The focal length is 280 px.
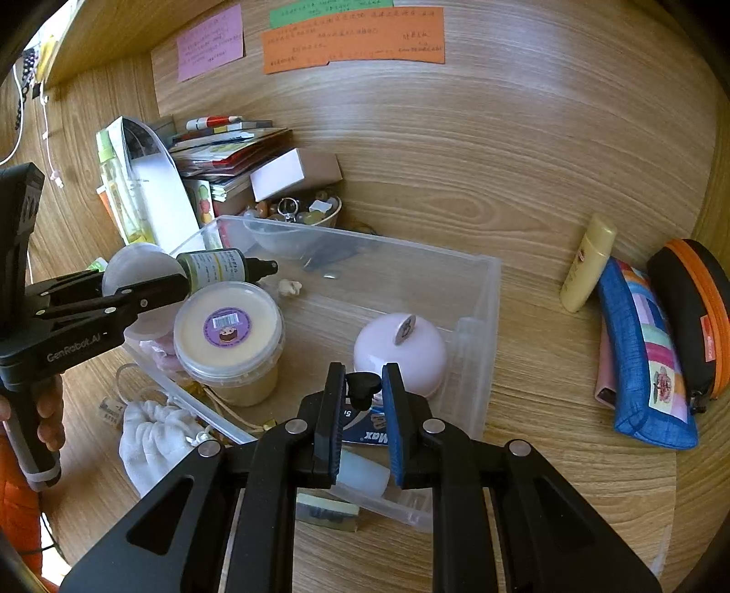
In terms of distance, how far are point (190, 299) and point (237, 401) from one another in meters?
0.075

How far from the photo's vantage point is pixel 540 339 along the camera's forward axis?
0.217 m

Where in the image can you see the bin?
(475, 319)

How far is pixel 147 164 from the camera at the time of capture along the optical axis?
0.777 feet

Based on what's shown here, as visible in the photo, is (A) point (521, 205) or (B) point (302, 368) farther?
(A) point (521, 205)

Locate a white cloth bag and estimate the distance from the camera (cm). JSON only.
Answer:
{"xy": [155, 438], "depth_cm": 9.8}

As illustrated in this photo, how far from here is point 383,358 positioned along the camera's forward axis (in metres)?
0.163

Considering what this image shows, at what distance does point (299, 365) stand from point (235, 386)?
0.257 feet

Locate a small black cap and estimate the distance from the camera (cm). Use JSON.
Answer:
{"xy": [363, 386], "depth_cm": 11.8}

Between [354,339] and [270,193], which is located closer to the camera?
[354,339]

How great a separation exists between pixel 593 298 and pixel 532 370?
0.512ft

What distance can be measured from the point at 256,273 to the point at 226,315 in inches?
2.69

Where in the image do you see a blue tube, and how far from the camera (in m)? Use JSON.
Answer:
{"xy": [363, 473], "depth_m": 0.137}

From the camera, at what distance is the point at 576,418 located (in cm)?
15.7

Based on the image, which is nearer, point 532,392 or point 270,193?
point 532,392

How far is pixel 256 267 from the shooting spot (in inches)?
8.39

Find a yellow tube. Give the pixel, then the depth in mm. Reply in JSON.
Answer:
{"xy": [586, 265], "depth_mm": 200}

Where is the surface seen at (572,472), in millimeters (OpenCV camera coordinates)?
(149, 119, 128)

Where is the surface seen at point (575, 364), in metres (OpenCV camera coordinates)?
(0.191, 0.055, 0.193)

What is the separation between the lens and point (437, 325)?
0.230m

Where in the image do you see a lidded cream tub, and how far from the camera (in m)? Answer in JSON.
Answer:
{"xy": [227, 329], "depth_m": 0.147}

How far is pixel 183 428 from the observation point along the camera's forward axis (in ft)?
0.345

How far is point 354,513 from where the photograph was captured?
4.47 inches
